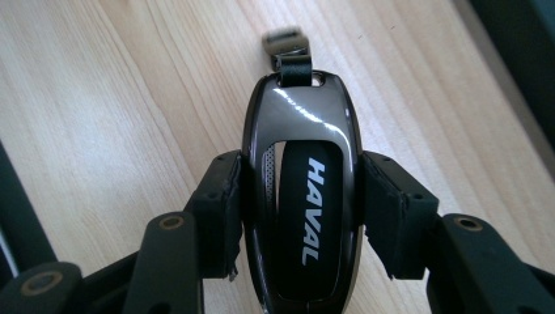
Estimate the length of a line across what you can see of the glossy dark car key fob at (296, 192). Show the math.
Actual span ≈ 3.2 cm
Opposite edges: (243, 193), (353, 191)
Span in the image = √((353 − 243)² + (193 − 191)²) = 110 px
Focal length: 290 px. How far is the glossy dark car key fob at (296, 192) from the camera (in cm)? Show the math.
Distance from the camera = focal length × actual span ÷ span in the image = 290 × 3.2 ÷ 110 = 8.4 cm
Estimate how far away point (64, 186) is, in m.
0.16
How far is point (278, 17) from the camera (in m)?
0.15
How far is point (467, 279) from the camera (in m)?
0.05
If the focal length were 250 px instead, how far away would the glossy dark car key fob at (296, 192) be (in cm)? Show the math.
Distance from the camera = focal length × actual span ÷ span in the image = 250 × 3.2 ÷ 110 = 7.3 cm
